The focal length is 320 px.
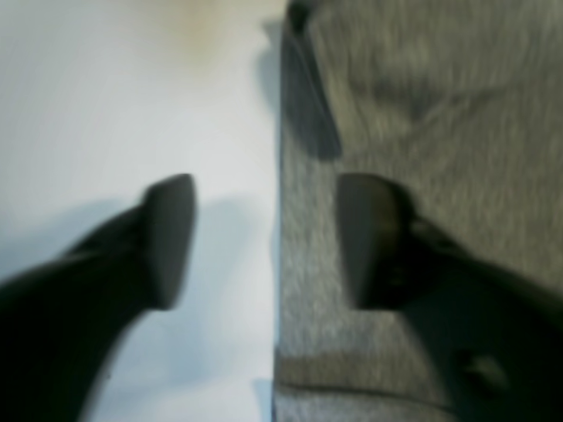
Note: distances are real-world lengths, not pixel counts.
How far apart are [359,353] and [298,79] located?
5.78 inches

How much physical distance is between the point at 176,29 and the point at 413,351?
0.211 meters

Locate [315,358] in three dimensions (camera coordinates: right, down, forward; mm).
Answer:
(18, 81, 174)

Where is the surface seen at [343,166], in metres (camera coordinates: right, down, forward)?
(0.031, -0.023, 0.161)

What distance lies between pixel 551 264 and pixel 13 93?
302 mm

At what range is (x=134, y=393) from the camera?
188 millimetres

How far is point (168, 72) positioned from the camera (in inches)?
6.68

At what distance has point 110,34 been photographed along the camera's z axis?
17.2 cm

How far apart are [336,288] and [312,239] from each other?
0.030 metres

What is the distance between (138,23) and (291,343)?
0.192m

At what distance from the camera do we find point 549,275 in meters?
0.153

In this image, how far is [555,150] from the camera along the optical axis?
5.98 inches

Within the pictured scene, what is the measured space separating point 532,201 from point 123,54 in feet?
0.729

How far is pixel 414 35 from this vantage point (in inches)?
5.99

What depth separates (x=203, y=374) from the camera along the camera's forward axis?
0.592ft

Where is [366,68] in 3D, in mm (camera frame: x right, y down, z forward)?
(41, -69, 155)

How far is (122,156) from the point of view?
17.7 cm

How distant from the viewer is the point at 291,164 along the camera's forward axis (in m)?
0.165
